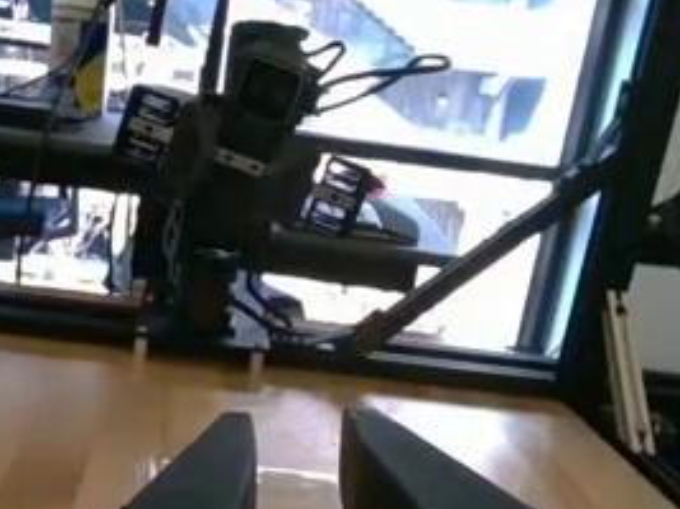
Tell me how much more distant point (411,103) is than point (322,212).
Answer: 2724 mm
Tell me how much more distant point (561,16) is than point (278,171).
Answer: 2721 mm
Tell me how much more distant point (543,29) is than point (1,344).
Answer: 2634 mm
What's the length of the vector from point (1,344) to point (411,103)?
Answer: 2798 mm
I'm checking: point (154,408) further than 1000 mm from the camera? Reply YES or NO.
Answer: NO
How much is the distance from point (561,16) to point (543,29)?
Answer: 78 mm
If you measured straight from point (278,171) to point (322,212) with a ruler, what would you get?
Answer: 47 mm
